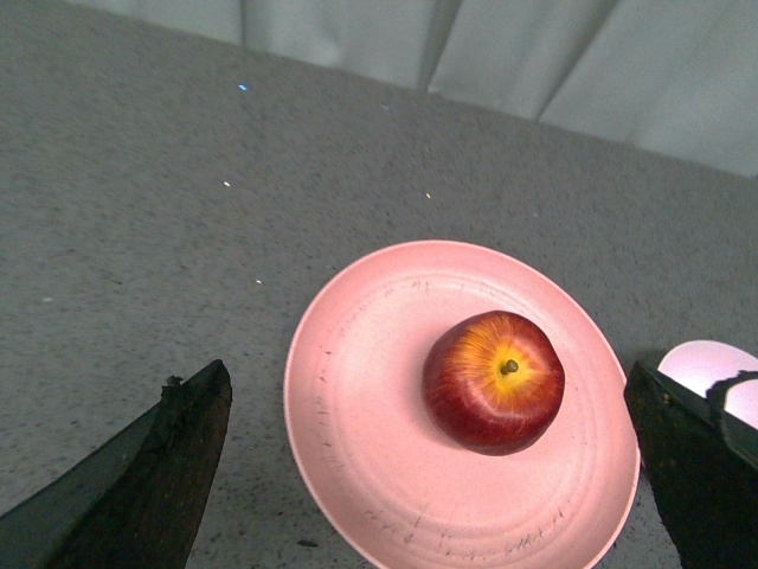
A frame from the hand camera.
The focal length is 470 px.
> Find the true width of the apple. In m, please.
0.077 metres
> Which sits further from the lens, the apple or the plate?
The plate
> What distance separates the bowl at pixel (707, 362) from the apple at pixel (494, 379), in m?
0.195 metres
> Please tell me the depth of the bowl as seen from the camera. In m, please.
0.334 metres
